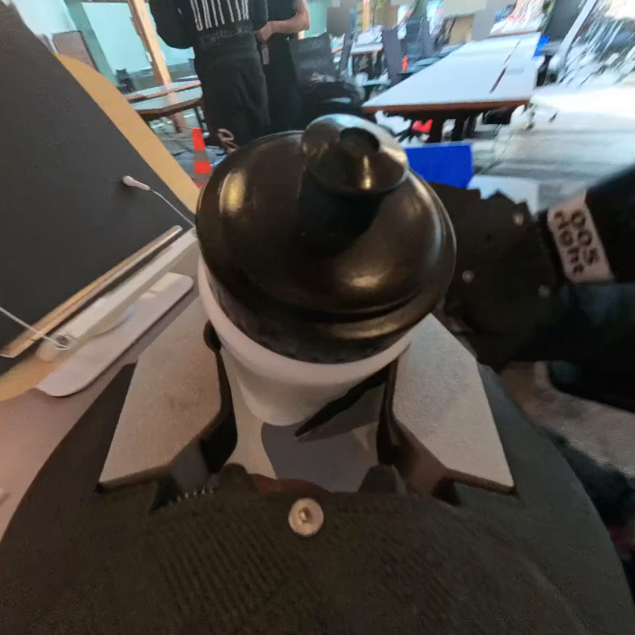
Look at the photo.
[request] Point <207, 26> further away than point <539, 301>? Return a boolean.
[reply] true
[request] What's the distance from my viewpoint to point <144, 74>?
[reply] 4746 mm
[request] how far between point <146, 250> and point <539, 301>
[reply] 359 mm
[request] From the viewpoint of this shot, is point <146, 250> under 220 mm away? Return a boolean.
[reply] false
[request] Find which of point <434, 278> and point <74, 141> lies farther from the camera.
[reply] point <74, 141>
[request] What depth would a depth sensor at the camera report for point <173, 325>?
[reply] 102 mm
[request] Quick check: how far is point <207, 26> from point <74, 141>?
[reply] 1590 mm
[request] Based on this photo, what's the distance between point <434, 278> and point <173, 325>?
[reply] 87 mm
